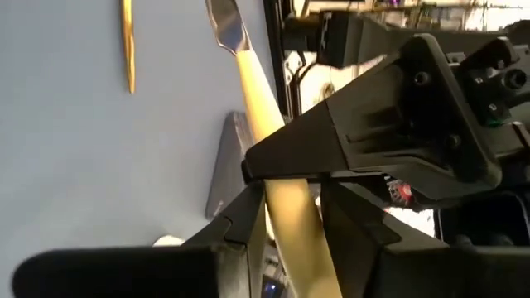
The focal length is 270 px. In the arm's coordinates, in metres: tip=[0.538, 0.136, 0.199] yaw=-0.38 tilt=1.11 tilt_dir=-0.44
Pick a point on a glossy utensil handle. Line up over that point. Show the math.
Glossy utensil handle: at (293, 212)
Going straight down, the gripper lands at: (29, 123)
Error right in the image ≈ -0.010 m (as if seen from straight overhead; perspective puts the point's pixel right of the landing spot)
Error up in the image ≈ -0.001 m
Image right, in the arm's axes = (cos(yaw), sin(yaw)) = (cos(-0.38), sin(-0.38)) = (0.929, -0.371)
Image up, in the arm's axes = (-sin(yaw), cos(yaw)) = (0.371, 0.929)
Move = error right * image right + error up * image up = -0.010 * (0.929, -0.371) + (-0.001) * (0.371, 0.929) = (-0.010, 0.003) m
Target = tip + move = (0.538, 0.136) + (-0.010, 0.003) = (0.528, 0.139) m
Length of the move = sqrt((-0.010)^2 + 0.003^2) = 0.010 m
Already lined up (within 0.02 m)? 0.010 < 0.02, so yes
